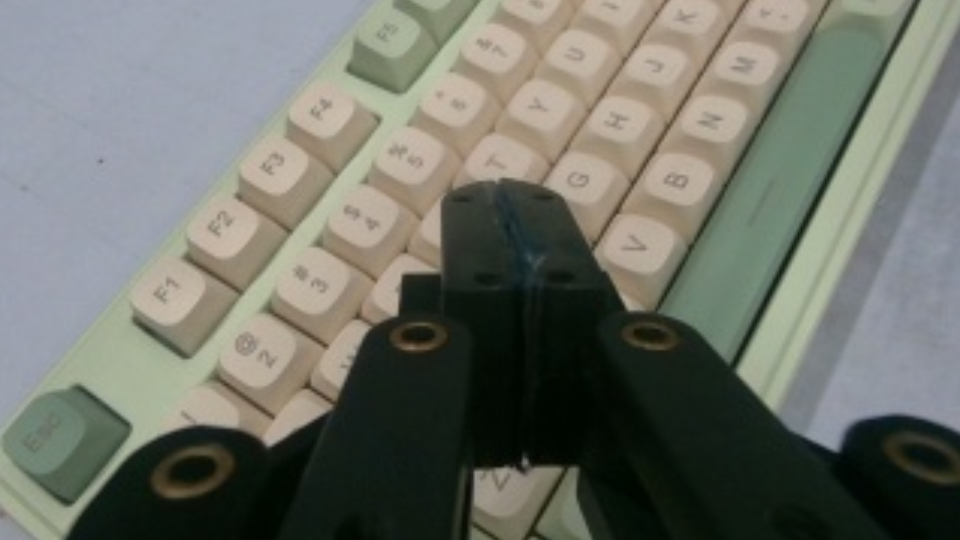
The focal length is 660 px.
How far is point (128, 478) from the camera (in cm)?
6.1
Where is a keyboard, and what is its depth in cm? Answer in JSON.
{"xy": [671, 67], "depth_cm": 15.9}
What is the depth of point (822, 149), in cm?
14.4
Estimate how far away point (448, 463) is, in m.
0.060
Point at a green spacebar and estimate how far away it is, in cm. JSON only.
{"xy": [735, 260], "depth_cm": 13.6}
